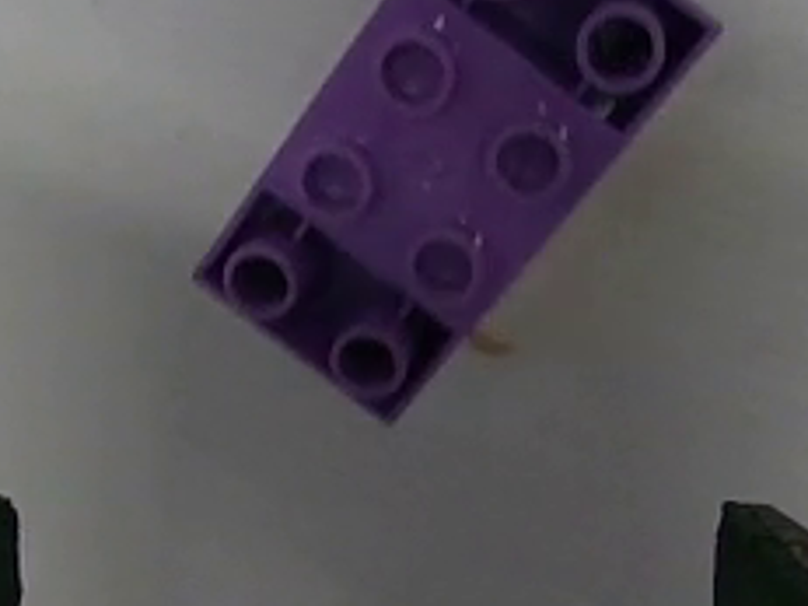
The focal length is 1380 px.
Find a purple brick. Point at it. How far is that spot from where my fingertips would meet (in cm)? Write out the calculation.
Where the fingertips would meet: pixel (358, 532), depth: about 14.9 cm
Purple brick: pixel (522, 47), depth: about 15.1 cm
Ahead = object depth - fingertip depth = 15.1 - 14.9 = 0.2 cm
Right of the fingertips: about 1.8 cm
Down from the fingertips: about -5.3 cm
Distance = sqrt(ahead^2 + right^2 + down^2) = sqrt(0.2^2 + 1.8^2 + (-5.3)^2) = 5.6 cm
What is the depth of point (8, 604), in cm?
15.0
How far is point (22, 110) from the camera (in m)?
0.19
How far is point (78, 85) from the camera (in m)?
0.18
